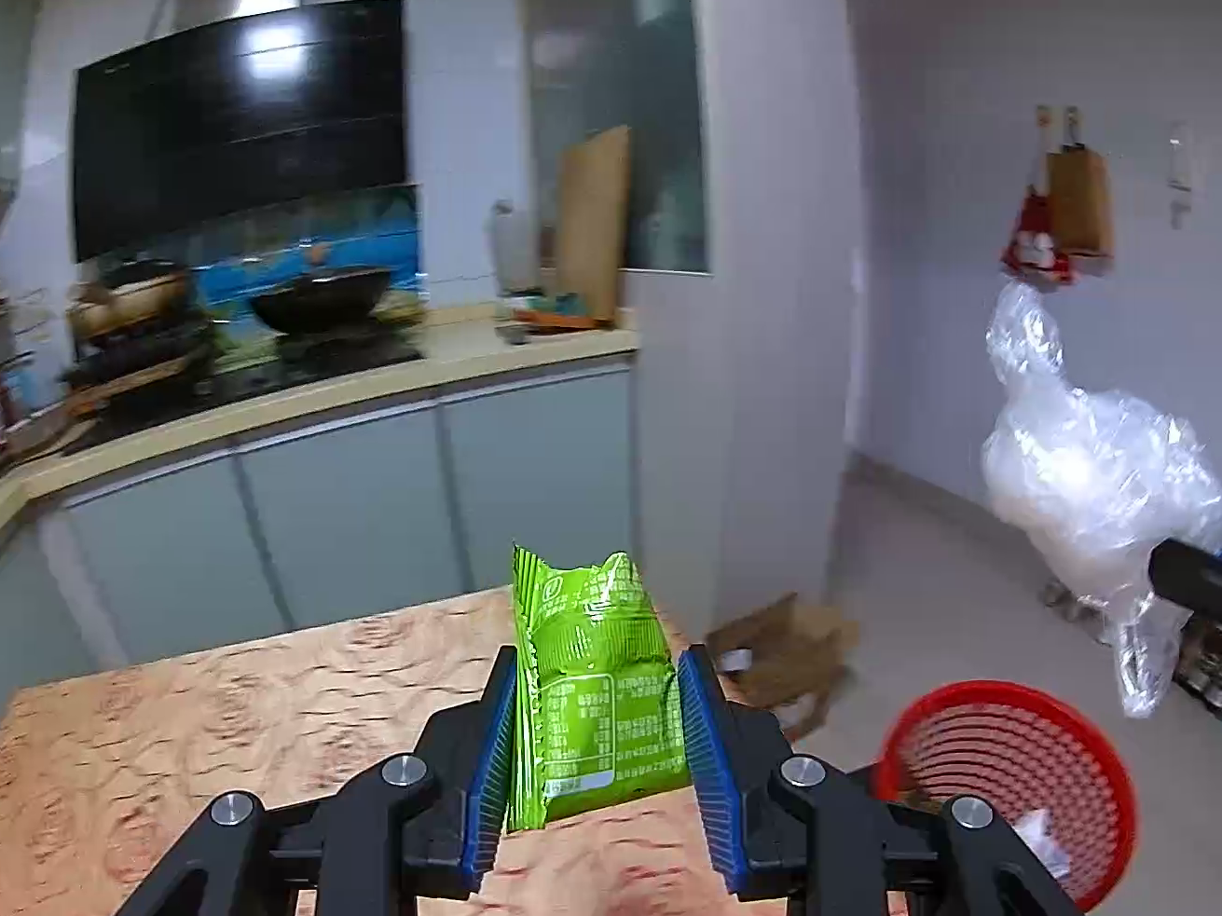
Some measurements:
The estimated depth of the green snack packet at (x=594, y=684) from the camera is 0.101 m.
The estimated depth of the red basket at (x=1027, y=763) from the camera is 0.330 m.
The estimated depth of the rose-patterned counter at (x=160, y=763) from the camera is 0.297 m.
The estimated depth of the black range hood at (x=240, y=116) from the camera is 0.849 m.
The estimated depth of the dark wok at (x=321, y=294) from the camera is 0.883 m.
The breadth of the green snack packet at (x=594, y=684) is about 0.030 m.
